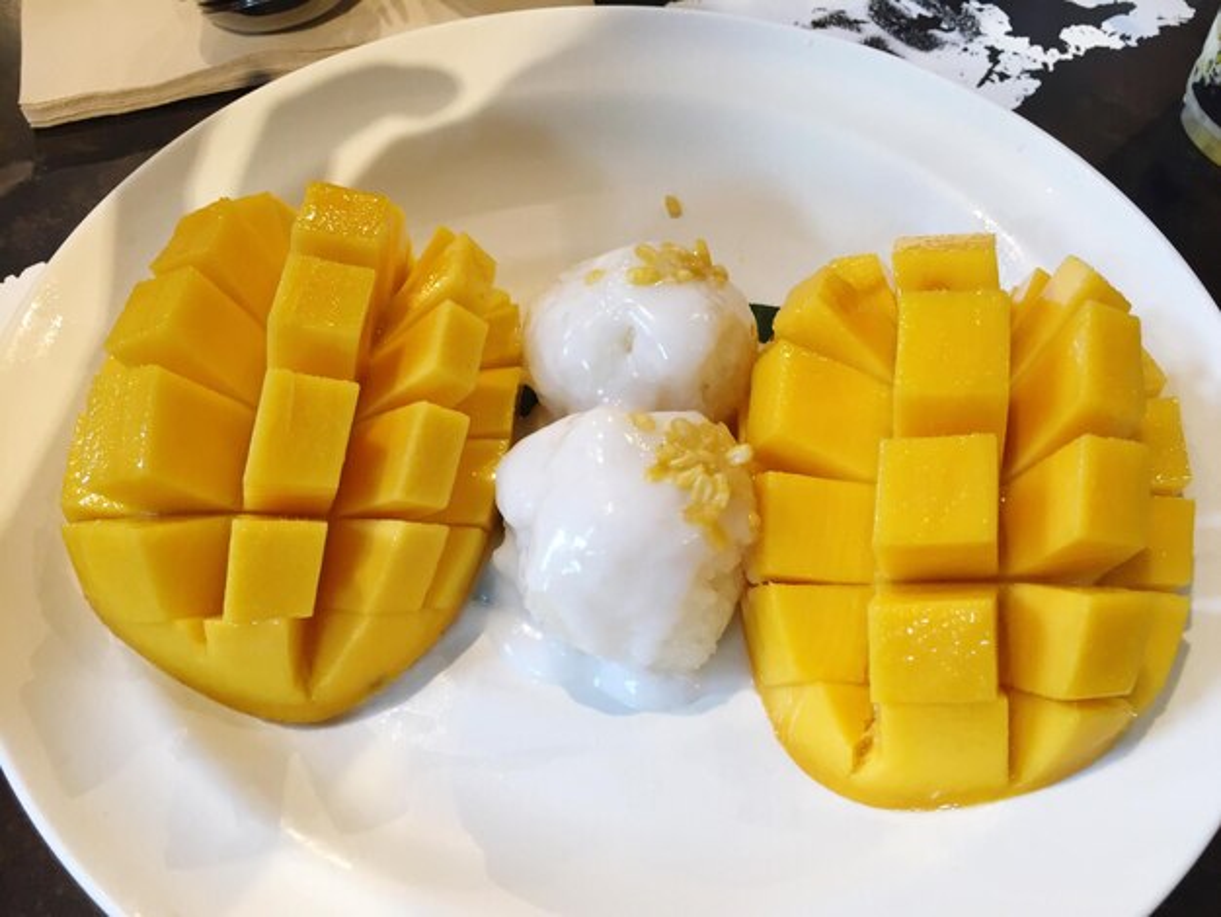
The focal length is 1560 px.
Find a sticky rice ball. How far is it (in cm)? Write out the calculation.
Location: (629, 533)
Edge pixels: (564, 418), (701, 664)
Size in pixels = sqrt((701 - 564)**2 + (664 - 418)**2) = 282 px
Physical size ~ 5.5 cm
Depth = focal length * physical size / size in pixels = 1560 * 5.5 / 282 = 30.4 cm
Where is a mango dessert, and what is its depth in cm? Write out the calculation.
Location: (962, 523)
Edge pixels: (954, 804), (970, 239)
Size in pixels = sqrt((970 - 954)**2 + (804 - 239)**2) = 565 px
Physical size ~ 10.9 cm
Depth = focal length * physical size / size in pixels = 1560 * 10.9 / 565 = 30.1 cm
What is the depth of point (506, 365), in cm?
34.6
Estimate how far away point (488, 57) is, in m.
0.382
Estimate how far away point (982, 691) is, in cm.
28.9
